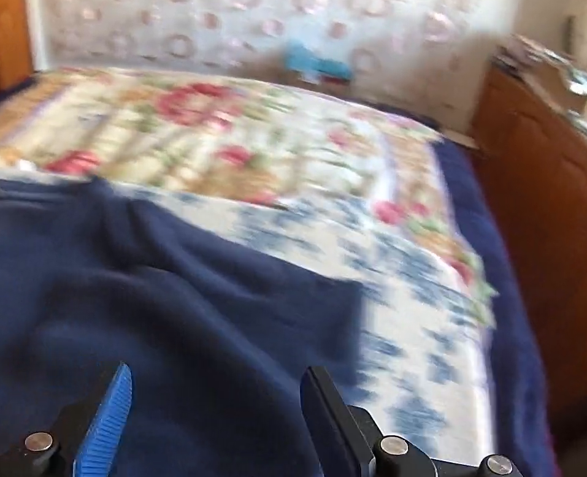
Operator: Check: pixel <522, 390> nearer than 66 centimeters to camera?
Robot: yep
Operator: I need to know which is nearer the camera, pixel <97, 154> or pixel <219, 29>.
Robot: pixel <97, 154>
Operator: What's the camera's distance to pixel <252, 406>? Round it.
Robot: 14 centimeters
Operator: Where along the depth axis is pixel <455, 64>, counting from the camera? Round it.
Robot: 165 centimeters
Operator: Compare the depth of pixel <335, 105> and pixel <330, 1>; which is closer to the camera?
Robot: pixel <335, 105>
